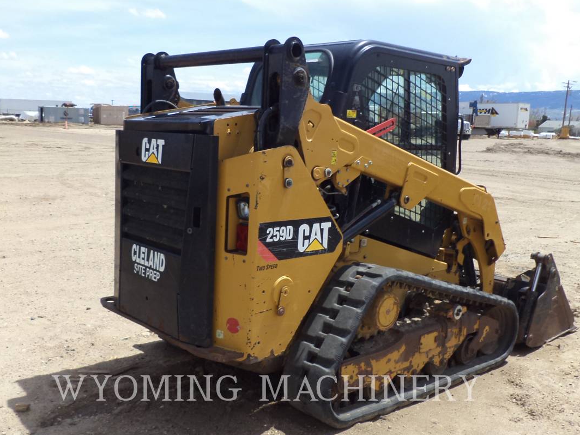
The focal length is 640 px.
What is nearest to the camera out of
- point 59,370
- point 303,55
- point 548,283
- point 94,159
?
point 303,55

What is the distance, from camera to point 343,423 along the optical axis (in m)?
4.05

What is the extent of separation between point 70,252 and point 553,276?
6.06 meters

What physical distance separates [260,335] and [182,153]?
3.91ft

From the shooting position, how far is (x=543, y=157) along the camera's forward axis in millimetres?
31322

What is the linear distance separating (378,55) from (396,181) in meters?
0.92

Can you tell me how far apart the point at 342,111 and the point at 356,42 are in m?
0.55

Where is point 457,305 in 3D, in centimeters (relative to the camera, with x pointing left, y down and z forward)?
(-126, 67, 491)

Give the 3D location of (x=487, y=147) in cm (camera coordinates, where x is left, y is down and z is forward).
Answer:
(-1146, -407, 3820)

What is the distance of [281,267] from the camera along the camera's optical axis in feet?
12.8

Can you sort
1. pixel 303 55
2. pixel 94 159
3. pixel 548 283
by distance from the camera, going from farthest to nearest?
pixel 94 159 > pixel 548 283 > pixel 303 55

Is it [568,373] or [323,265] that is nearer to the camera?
[323,265]

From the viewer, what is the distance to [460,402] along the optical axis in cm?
475

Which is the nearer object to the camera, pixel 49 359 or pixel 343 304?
pixel 343 304

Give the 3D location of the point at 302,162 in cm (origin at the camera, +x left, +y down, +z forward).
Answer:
(-8, -34, 391)

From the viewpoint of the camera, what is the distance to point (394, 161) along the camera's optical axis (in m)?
4.53

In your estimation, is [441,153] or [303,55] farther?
[441,153]

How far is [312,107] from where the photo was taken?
393cm

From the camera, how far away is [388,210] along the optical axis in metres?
4.64

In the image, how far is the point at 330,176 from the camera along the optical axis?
13.5ft

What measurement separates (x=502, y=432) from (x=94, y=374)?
9.85ft

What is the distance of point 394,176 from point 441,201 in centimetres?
63

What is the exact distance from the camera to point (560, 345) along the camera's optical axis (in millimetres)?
6043
